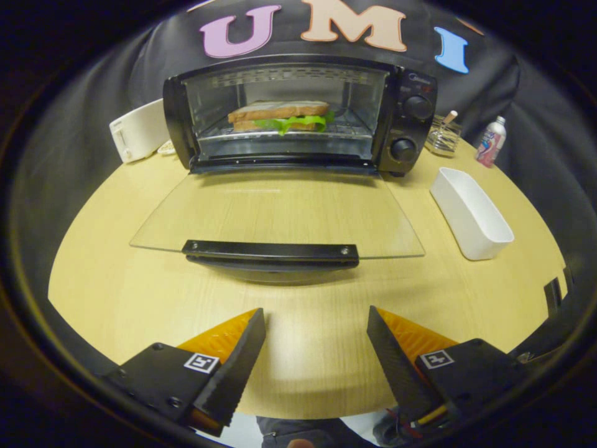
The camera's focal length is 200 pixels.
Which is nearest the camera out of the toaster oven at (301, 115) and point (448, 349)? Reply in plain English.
Of the toaster oven at (301, 115) and point (448, 349), nearest the camera position is point (448, 349).
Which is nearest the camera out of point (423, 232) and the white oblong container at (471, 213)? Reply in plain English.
Of point (423, 232) and the white oblong container at (471, 213), nearest the camera position is the white oblong container at (471, 213).
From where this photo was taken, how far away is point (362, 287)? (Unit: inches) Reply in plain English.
From where the picture was taken, point (362, 287) is about 7 in away.
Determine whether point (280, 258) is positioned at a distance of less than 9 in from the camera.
Yep
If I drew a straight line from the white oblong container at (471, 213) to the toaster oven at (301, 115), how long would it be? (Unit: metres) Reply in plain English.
Measured point to point, the white oblong container at (471, 213) and the toaster oven at (301, 115) are 0.23 m apart.
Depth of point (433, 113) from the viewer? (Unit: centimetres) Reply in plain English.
From where the picture was taken, point (433, 113) is about 17 cm away.
